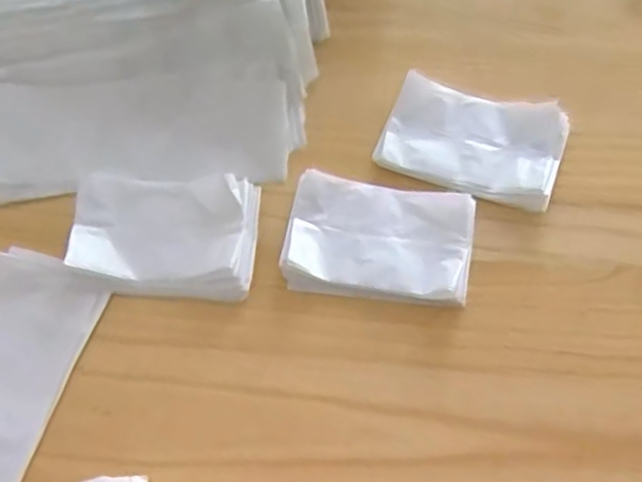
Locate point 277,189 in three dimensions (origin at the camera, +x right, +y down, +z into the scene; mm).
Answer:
(-33, -39, 506)

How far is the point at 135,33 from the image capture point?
51.6 centimetres

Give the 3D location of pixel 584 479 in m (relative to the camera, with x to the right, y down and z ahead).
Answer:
(0.160, 0.146, 0.410)

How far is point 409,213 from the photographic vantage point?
483mm

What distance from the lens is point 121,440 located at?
44.2 cm

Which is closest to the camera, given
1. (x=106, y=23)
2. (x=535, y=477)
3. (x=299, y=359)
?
(x=535, y=477)

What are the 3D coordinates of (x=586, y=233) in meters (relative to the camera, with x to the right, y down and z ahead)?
(0.191, -0.006, 0.484)

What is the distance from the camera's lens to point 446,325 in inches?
17.90

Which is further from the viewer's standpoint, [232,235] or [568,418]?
[232,235]

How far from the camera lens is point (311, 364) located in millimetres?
454

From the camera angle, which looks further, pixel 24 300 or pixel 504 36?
pixel 504 36

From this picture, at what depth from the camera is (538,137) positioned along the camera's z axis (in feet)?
1.652

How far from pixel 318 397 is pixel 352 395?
22mm

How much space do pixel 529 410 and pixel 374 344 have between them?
0.107 meters

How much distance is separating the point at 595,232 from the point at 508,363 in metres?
0.121

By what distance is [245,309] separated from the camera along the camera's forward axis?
47.1 cm

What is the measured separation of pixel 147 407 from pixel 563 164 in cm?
35.0

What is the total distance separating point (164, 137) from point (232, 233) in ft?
0.322

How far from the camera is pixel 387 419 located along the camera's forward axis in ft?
1.430

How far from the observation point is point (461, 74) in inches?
21.58

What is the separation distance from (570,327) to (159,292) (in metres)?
0.283

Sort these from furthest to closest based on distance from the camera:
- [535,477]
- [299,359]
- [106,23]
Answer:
1. [106,23]
2. [299,359]
3. [535,477]

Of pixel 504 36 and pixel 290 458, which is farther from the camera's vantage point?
pixel 504 36
